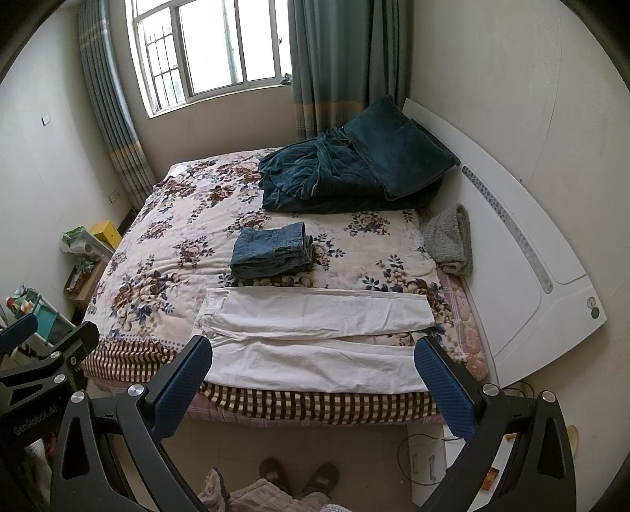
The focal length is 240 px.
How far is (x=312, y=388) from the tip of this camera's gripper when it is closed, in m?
0.624

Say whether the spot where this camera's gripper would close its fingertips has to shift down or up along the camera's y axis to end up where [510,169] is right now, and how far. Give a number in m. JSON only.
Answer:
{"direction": "up", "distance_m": 0.411}

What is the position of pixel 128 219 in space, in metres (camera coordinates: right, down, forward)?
(-2.088, -0.530, 2.094)

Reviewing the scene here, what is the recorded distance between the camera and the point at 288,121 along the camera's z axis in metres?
1.782

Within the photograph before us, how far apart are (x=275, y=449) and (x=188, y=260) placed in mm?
987

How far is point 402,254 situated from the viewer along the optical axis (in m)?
1.019

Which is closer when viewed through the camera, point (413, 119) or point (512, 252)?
point (512, 252)

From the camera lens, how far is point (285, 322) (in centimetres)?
81.3

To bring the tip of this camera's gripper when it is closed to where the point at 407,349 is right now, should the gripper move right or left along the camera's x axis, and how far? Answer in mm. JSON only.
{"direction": "right", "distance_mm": 308}

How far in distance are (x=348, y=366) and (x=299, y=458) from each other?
622 mm

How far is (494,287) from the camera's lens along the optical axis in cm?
74.9

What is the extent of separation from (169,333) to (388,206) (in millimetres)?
1178

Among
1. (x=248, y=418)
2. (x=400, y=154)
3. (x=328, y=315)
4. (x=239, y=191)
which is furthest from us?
(x=239, y=191)

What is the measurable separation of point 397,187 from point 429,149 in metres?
0.265

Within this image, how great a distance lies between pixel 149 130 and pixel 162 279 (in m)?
1.765

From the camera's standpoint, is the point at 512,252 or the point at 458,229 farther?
the point at 458,229

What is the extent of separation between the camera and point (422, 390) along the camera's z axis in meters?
0.634

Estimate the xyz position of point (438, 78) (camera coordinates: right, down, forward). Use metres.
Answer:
(0.751, -1.145, 0.988)

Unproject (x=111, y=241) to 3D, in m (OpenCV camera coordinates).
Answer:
(-1.804, -0.223, 1.575)

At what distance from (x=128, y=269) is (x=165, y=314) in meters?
0.451

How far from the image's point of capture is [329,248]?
3.456ft

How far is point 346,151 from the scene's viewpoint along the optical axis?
1.250 metres

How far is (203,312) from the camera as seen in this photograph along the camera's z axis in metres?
0.852

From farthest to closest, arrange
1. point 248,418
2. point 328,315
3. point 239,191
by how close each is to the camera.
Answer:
point 239,191, point 328,315, point 248,418

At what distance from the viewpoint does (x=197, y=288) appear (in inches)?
36.72

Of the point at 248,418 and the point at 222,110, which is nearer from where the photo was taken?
the point at 248,418

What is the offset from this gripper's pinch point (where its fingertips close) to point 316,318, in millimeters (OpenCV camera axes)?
(6, 143, 696)
